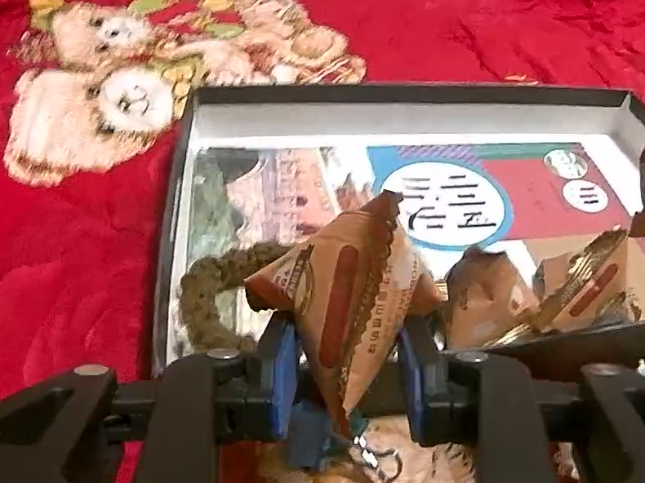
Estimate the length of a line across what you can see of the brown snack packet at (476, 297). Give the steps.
Actual span ~ 3.8 cm
Edge pixels: (443, 321), (516, 270)
Apparent span = sqrt((516 - 443)**2 + (321 - 270)**2) = 89 px
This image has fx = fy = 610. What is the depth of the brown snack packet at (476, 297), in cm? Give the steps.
Distance from the camera = focal length * actual span / apparent span = 610 * 3.8 / 89 = 26.0 cm
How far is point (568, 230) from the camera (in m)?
0.34
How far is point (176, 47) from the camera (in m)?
0.50
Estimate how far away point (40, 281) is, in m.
0.27
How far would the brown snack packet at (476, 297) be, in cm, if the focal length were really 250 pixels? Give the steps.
Distance from the camera = focal length * actual span / apparent span = 250 * 3.8 / 89 = 10.7 cm
